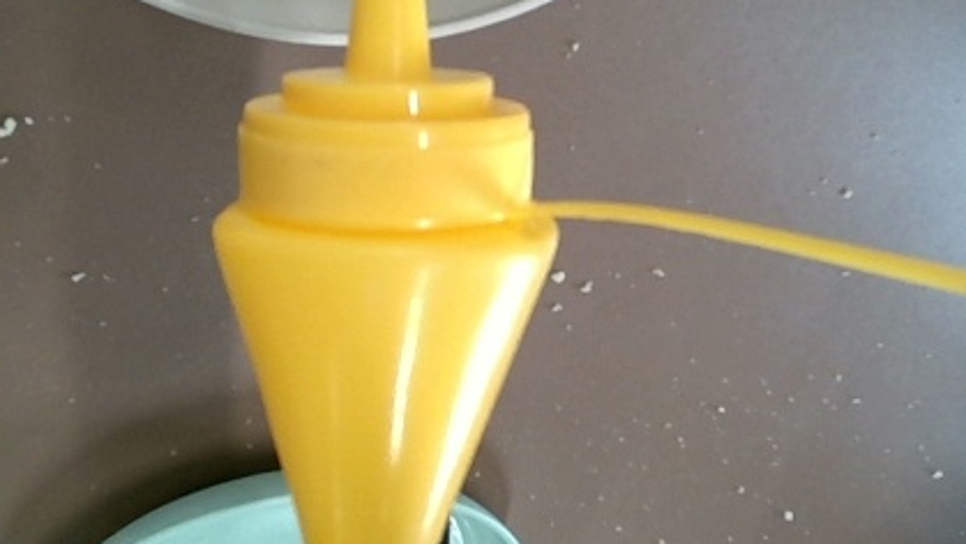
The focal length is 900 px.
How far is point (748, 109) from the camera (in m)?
0.280
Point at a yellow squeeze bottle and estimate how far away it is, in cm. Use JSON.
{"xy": [383, 243], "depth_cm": 10.4}
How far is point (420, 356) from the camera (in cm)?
10.7
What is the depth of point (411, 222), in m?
0.107
